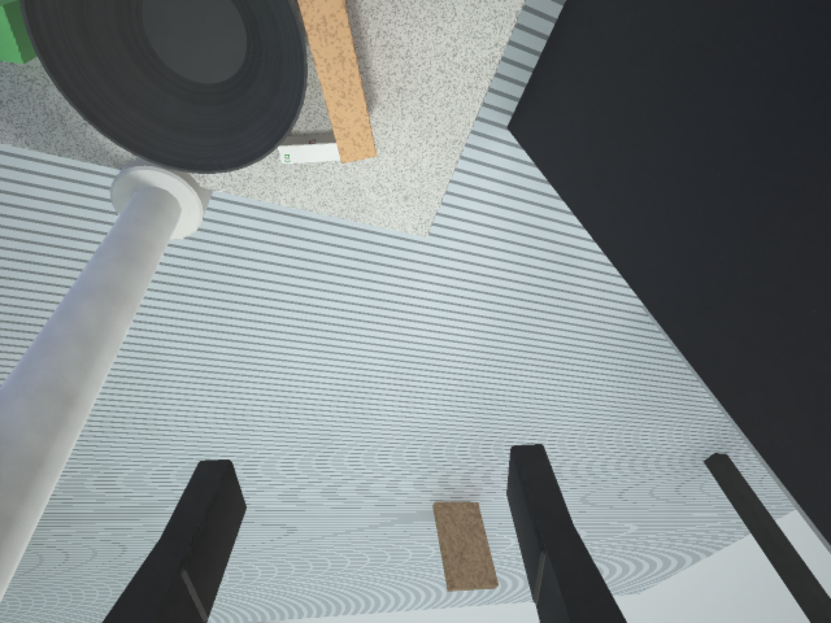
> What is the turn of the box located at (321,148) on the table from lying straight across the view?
about 0°
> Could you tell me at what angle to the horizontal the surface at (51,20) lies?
about 57°
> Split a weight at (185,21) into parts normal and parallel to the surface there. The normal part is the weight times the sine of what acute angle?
about 90°
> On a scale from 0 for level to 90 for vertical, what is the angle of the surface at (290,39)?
about 57°
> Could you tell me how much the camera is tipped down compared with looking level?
about 46°
